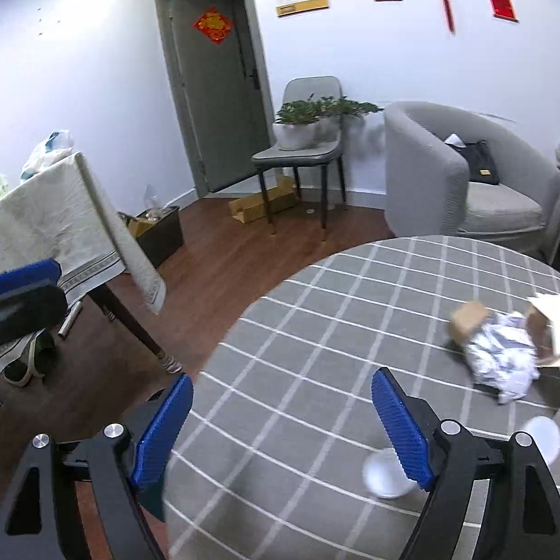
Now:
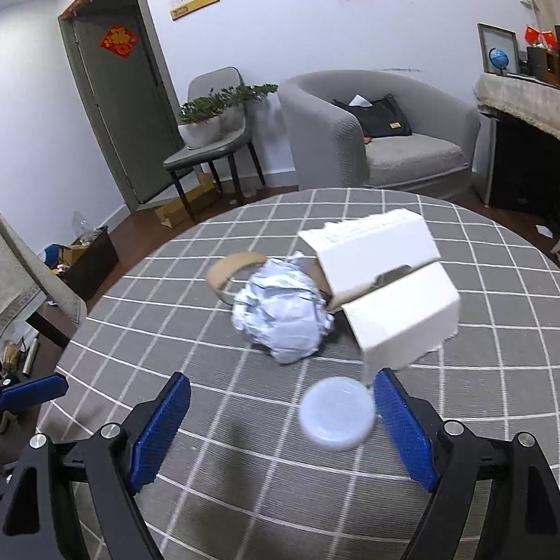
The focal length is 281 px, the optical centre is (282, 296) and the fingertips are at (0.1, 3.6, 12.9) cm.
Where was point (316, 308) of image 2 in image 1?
[532, 362]
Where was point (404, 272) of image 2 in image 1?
out of view
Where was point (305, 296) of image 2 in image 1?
[530, 352]
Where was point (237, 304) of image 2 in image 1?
[480, 350]
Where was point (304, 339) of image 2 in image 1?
[520, 386]
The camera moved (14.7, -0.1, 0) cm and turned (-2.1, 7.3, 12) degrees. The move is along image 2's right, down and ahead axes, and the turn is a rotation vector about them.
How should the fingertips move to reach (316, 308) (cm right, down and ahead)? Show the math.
In image 1: (532, 362)
Lens distortion: too large to triangulate
Depth ≈ 15.8 cm
Right of the camera = (x − centre x) × depth / focal length = (316 − 282) × 15.8 / 281 = 1.9 cm
Down from the camera = (y − centre y) × depth / focal length = (308 − 296) × 15.8 / 281 = 0.7 cm
From the fingertips = (right, down, depth) − fingertips = (1.9, 0.7, 15.8) − (0.1, 3.6, 12.9) = (1.8, -2.9, 2.9) cm
Between the fingers? no
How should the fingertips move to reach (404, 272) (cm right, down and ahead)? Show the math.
In image 1: out of view, so can't triangulate
Depth ≈ 14.8 cm
Right of the camera ≈ 6.9 cm
Down from the camera ≈ -1.4 cm
From the fingertips = (right, down, depth) − fingertips = (6.9, -1.4, 14.8) − (0.1, 3.6, 12.9) = (6.8, -5.0, 1.9) cm
Between the fingers? no
